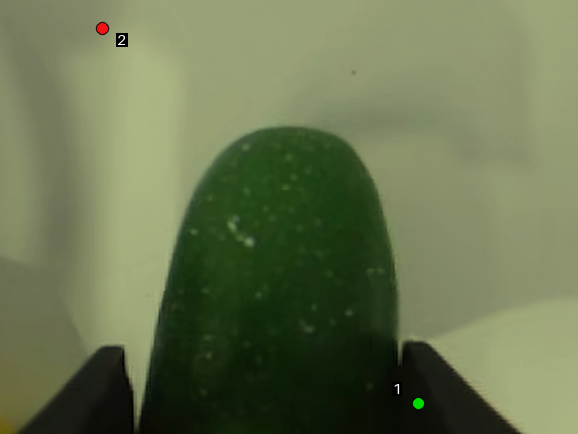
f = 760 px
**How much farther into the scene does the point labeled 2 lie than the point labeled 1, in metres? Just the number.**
0.048

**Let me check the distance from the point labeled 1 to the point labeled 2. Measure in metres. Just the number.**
0.094

